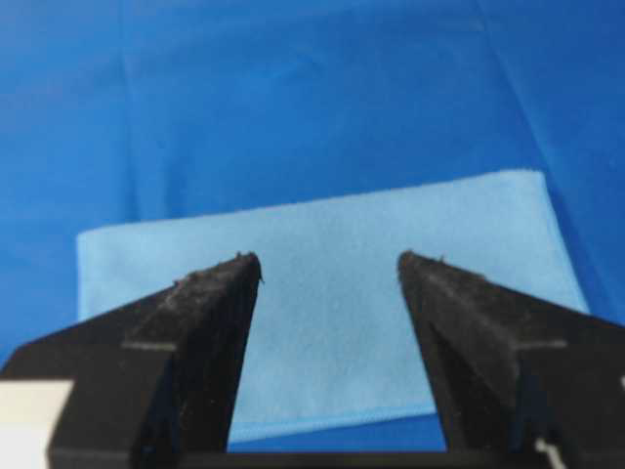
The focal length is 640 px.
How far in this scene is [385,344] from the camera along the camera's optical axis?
36.3 cm

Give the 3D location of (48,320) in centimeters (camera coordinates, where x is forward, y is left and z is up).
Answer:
(38.8, 15.9, -4.7)

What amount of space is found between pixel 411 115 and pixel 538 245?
128mm

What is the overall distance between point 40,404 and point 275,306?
311 mm

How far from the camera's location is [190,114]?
46.1 cm

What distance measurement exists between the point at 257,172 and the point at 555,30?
0.25 m

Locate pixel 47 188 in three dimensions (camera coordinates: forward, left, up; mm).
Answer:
(442, 182, 39)

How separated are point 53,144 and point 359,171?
224 millimetres

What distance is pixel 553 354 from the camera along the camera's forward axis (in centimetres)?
8.2

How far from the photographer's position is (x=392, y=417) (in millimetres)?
340

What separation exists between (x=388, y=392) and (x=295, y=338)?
6.2 cm

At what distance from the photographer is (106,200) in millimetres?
430

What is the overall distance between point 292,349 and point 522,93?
248 millimetres

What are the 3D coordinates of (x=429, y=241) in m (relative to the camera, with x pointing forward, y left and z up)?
(0.397, -0.075, 0.001)

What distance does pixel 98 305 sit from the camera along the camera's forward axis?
0.39m

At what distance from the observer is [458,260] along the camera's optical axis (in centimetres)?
38.8

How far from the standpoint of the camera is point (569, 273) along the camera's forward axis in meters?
0.38

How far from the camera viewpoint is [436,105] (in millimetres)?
450
